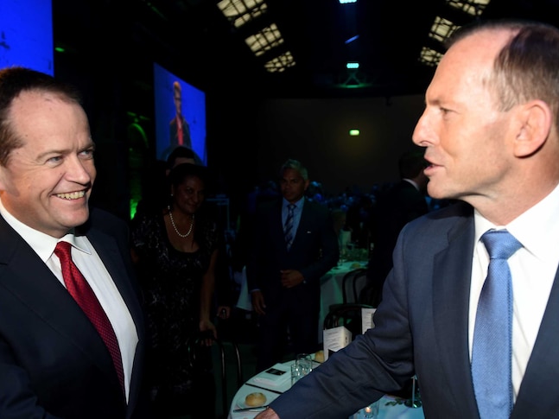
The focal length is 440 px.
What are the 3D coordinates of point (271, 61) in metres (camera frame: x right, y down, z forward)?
(-0.27, -5.12, 15.42)

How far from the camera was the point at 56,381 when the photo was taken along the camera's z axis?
1.15m

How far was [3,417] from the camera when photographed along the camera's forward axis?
1.03 m

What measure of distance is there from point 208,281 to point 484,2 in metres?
10.9

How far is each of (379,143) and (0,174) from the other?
1594 centimetres

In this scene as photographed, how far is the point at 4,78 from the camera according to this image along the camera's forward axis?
1144mm

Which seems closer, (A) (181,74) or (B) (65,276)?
(B) (65,276)

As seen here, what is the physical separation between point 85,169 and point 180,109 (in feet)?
26.6

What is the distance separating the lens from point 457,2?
10.7 m

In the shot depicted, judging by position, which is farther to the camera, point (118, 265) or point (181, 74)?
point (181, 74)

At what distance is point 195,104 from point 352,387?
9.55 metres

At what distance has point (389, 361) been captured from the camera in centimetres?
128

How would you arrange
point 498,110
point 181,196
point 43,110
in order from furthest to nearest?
point 181,196 > point 43,110 > point 498,110

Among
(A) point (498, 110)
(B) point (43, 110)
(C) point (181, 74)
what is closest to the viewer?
(A) point (498, 110)

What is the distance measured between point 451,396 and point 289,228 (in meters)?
2.84

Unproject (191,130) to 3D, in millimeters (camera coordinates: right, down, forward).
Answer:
(-1912, -1727, 9670)

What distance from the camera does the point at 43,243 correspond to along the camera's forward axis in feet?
4.23

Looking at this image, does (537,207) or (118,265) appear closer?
(537,207)

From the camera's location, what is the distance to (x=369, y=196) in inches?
352

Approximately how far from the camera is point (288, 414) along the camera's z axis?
120cm

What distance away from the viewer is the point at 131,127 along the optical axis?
7318mm

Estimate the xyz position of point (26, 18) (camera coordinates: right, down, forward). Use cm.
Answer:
(-240, -181, 424)

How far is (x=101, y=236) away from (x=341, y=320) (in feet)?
15.3
